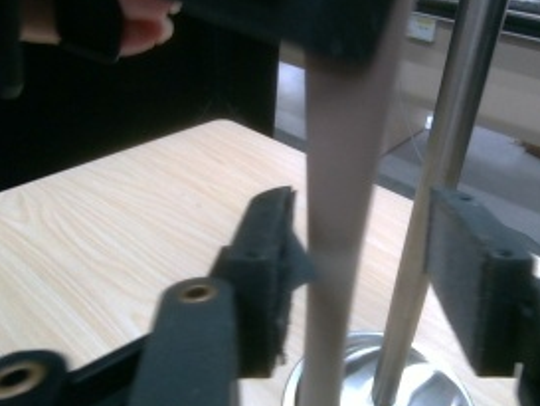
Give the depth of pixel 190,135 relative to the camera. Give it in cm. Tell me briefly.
69.8 cm from the camera.
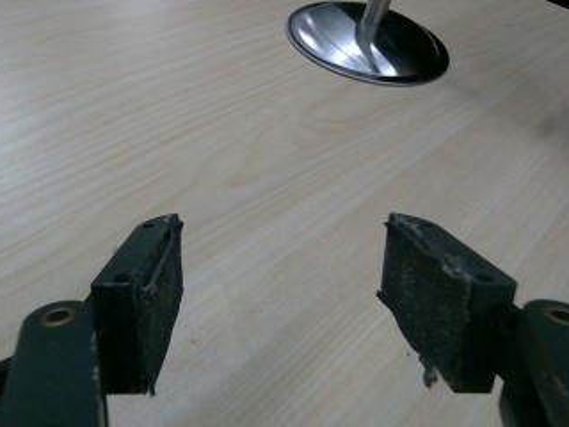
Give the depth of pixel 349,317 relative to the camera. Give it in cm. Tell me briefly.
17.8 cm from the camera.
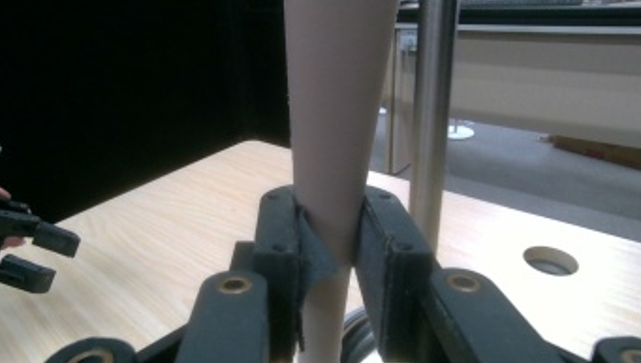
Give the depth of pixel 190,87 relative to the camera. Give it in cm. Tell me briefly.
118.3 cm from the camera.
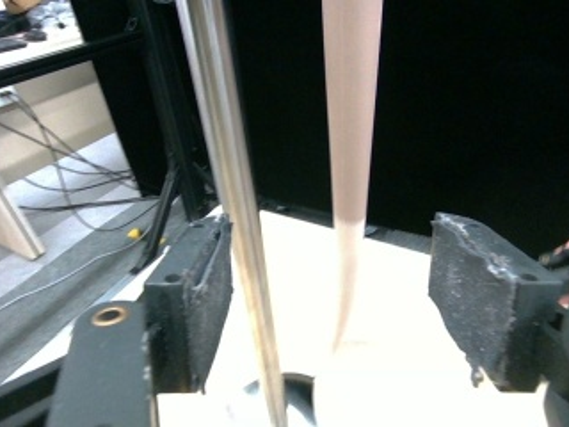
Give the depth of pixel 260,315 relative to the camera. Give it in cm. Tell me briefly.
22.5 cm from the camera.
